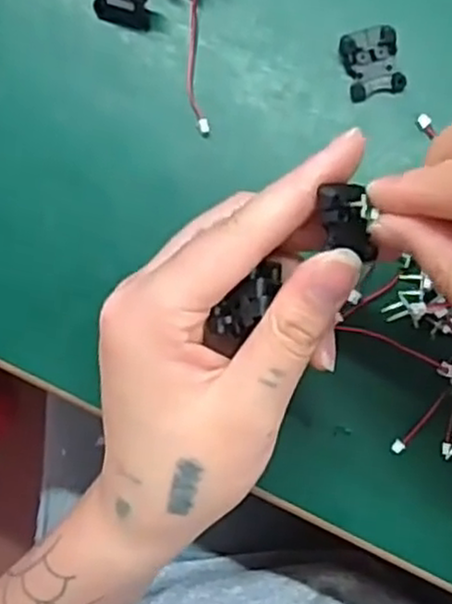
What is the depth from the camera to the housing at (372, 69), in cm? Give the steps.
Opposite edges: (365, 28), (380, 95)
True size parallel to the image plane ≈ 2.6 cm
Size in pixels = sqrt((380 - 365)^2 + (95 - 28)^2) = 69 px
Focal length ≈ 730 px
Depth = focal length * true size / size in pixels = 730 * 2.6 / 69 = 27.5 cm
